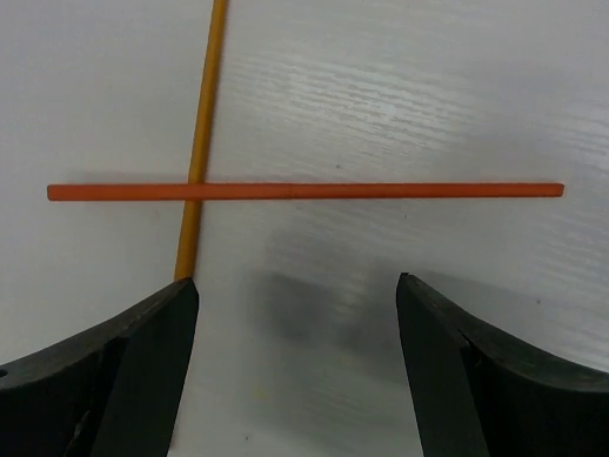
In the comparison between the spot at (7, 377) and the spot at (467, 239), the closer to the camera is the spot at (7, 377).
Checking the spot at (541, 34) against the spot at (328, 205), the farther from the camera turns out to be the spot at (328, 205).
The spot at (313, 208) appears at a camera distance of 7 inches.
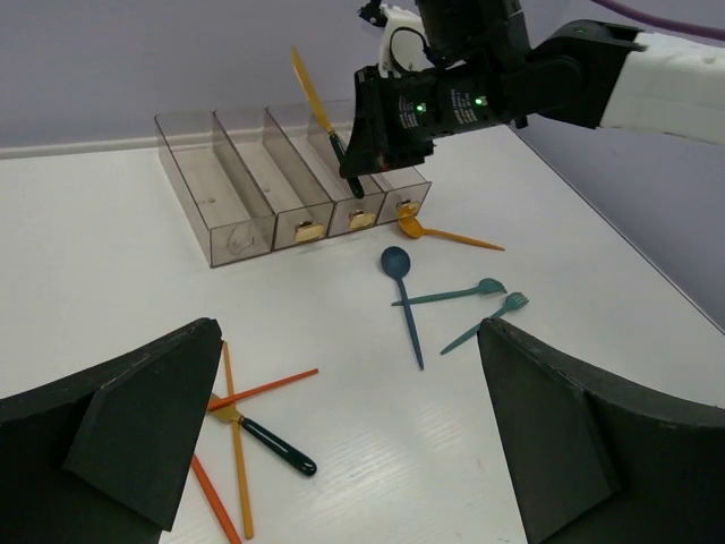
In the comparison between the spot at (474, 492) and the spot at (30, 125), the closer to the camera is the spot at (474, 492).
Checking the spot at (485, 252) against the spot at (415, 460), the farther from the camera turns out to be the spot at (485, 252).
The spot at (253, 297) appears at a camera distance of 20 inches.
